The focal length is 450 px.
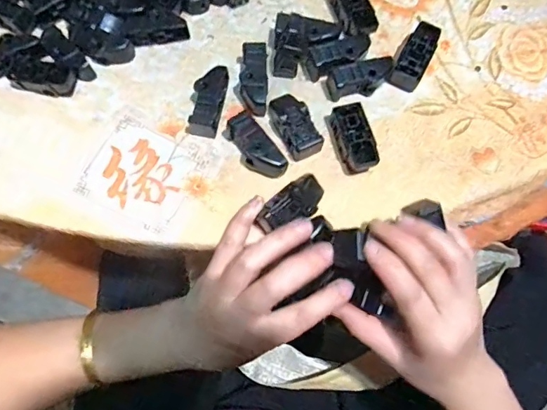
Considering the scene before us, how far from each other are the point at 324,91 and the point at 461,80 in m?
0.108

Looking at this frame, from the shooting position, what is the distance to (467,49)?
35.1 centimetres

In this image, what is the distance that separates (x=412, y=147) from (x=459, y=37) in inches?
4.12

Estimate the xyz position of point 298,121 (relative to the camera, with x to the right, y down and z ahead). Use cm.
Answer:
(1.7, -5.8, 31.6)

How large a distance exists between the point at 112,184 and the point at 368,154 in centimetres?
18.0

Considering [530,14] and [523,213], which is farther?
[523,213]

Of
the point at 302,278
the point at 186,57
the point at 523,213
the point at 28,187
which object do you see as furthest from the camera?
the point at 523,213

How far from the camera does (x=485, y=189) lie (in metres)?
0.322

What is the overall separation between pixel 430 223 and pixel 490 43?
167 millimetres

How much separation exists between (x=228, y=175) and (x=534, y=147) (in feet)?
0.744

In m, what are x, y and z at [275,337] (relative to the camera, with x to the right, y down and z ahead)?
(0.001, 0.080, 0.273)

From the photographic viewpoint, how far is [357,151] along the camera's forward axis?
1.023 ft

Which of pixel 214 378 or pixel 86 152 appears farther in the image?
pixel 214 378

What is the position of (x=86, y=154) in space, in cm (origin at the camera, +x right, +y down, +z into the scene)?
(-13.2, -3.5, 32.2)

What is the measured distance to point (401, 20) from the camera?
0.358 meters

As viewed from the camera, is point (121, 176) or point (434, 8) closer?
point (121, 176)

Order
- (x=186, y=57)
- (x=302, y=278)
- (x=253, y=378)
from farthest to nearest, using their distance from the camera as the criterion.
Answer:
(x=253, y=378) > (x=186, y=57) > (x=302, y=278)

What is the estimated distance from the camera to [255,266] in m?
0.268

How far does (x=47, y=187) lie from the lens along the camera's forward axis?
31.6 cm

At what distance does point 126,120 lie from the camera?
33.1 cm

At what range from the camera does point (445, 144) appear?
33.0 cm

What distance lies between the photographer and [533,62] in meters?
0.346

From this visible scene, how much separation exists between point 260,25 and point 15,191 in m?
0.217
